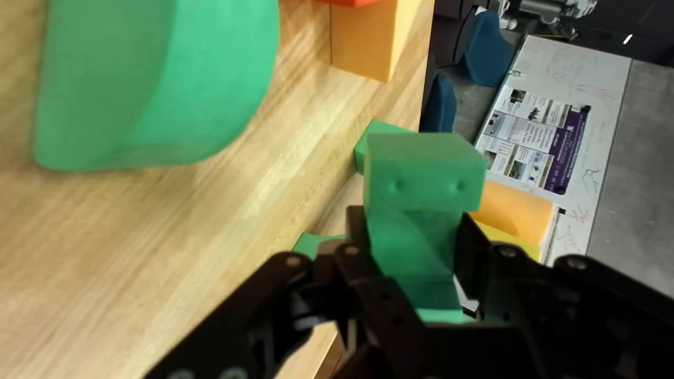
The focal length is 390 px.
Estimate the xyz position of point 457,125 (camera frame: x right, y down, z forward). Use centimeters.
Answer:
(125.5, -67.1, 403.7)

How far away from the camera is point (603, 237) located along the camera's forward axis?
10.672 ft

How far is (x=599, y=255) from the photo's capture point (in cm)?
317.7

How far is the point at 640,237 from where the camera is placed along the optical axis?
10.574ft

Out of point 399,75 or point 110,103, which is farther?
point 399,75

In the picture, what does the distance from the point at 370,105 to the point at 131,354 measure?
0.759 feet

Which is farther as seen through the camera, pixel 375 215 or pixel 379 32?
pixel 379 32

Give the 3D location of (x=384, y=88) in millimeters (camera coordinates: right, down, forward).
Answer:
(39, -85, 322)

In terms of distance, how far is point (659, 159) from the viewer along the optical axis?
3.62 metres

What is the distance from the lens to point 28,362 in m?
0.12

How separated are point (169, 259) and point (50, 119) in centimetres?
8.1

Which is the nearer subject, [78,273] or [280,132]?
[78,273]

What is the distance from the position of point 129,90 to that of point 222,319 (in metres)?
0.06

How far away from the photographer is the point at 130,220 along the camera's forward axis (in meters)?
0.14

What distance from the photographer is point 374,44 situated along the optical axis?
7.84 inches

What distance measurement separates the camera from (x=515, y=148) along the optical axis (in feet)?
12.51

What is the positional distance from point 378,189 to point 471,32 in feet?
13.72

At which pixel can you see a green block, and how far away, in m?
(426, 173), 0.138 m
